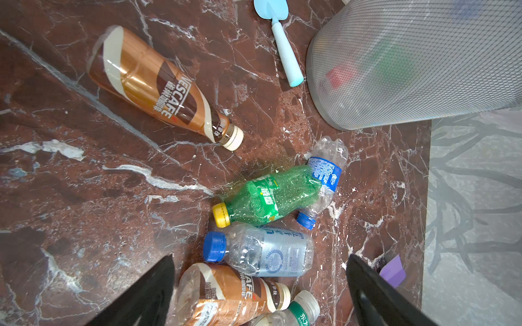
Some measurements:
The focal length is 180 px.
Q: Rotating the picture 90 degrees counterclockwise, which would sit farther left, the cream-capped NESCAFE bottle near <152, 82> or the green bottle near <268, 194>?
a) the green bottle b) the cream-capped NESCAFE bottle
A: b
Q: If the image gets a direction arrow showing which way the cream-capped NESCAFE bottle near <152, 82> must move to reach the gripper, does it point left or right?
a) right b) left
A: a
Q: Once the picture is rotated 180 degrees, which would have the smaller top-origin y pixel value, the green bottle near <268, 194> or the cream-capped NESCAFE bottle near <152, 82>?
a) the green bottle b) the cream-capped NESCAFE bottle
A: a
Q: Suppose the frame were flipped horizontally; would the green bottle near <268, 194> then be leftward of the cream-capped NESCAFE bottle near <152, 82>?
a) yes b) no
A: a
